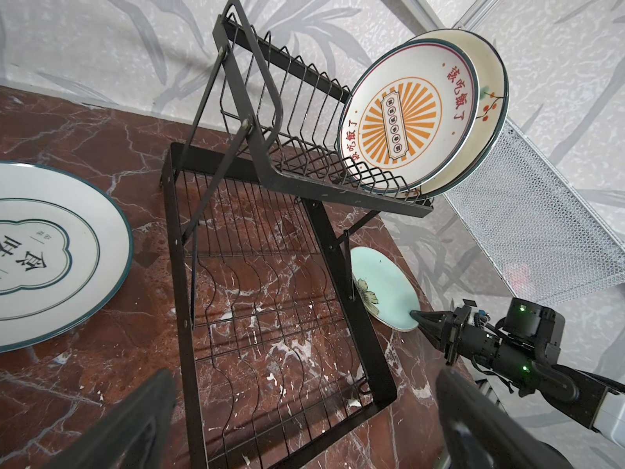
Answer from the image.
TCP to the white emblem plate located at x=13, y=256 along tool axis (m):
0.168
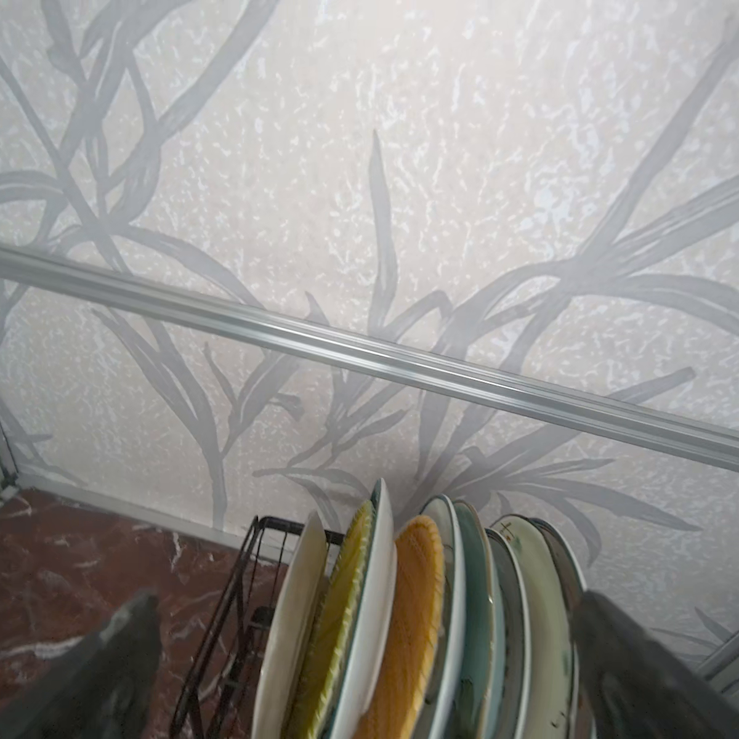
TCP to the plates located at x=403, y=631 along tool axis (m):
0.129
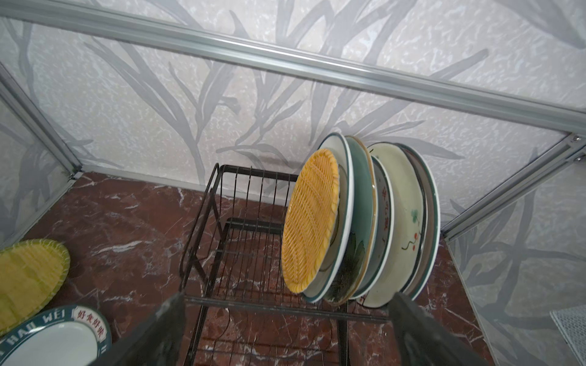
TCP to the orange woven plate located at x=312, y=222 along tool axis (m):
0.153
